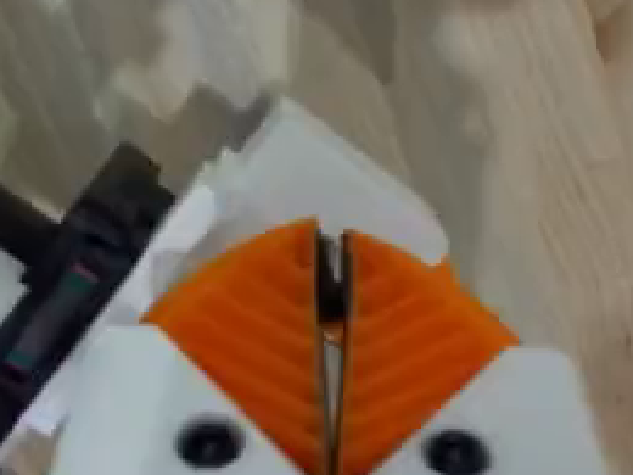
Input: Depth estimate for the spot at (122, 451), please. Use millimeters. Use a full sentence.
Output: In camera coordinates, the spot at (122, 451) has a depth of 131 mm.
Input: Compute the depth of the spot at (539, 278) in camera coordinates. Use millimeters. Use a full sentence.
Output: The spot at (539, 278) has a depth from the camera of 402 mm.
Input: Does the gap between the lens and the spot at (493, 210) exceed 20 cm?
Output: Yes.
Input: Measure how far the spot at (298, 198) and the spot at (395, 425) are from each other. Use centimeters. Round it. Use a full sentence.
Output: The straight-line distance between the spot at (298, 198) and the spot at (395, 425) is 8 cm.
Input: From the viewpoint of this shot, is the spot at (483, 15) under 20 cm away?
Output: No.
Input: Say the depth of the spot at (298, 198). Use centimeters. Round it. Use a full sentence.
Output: The z-distance from the camera to the spot at (298, 198) is 20 cm.
